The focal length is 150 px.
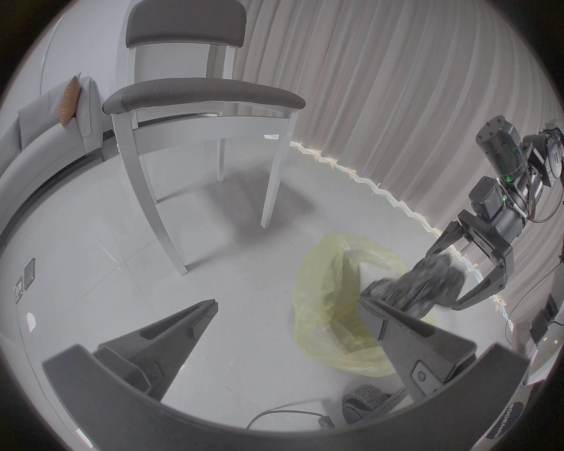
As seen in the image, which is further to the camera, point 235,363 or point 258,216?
point 258,216

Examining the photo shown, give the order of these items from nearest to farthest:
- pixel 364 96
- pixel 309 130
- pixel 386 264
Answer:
pixel 386 264, pixel 364 96, pixel 309 130

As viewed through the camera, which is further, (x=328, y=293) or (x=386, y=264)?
(x=386, y=264)

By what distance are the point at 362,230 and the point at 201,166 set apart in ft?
3.165

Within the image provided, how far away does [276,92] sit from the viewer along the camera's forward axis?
22.7 cm

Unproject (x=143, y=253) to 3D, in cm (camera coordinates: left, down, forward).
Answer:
(46.2, 9.0, 39.3)

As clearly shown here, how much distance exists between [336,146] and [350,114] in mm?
304

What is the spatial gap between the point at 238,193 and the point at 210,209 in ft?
0.537

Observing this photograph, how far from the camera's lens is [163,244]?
0.937 feet

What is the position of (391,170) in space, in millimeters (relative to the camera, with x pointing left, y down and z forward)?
(-875, -450, 1020)

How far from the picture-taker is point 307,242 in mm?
598

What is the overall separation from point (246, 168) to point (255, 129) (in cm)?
64.3

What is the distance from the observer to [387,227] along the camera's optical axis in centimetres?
82.5

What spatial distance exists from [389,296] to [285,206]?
0.580m

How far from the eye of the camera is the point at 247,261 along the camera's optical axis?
48.0cm

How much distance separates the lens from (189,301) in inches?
13.85

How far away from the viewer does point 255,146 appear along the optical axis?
1.168 meters

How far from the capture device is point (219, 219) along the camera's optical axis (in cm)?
57.0

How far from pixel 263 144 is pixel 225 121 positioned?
1.158 metres

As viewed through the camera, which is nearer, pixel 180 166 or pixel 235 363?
pixel 235 363

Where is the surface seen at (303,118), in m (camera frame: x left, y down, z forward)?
(-0.197, -0.996, 1.210)

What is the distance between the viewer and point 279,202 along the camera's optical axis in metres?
0.728

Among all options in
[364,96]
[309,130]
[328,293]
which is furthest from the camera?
[309,130]
